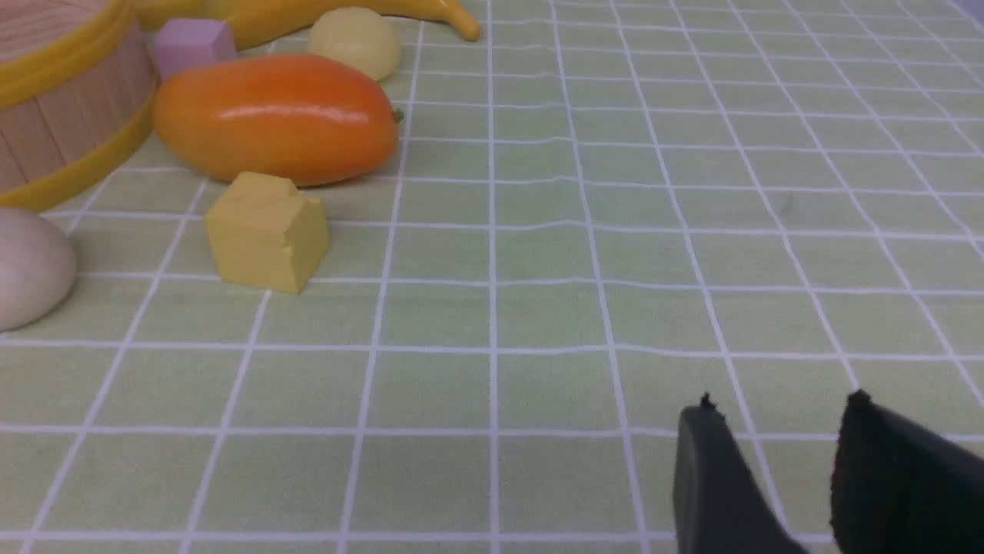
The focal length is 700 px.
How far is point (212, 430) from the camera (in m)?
0.246
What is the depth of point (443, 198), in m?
0.351
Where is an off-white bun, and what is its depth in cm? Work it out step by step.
Pixel: (39, 268)
Opposite edges: (38, 215), (38, 318)
Span in pixels = 318 − 215 = 103 px
Real span ≈ 4.2 cm
Depth = focal length × real span / span in pixels = 700 × 4.2 / 103 = 28.5 cm
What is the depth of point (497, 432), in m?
0.250
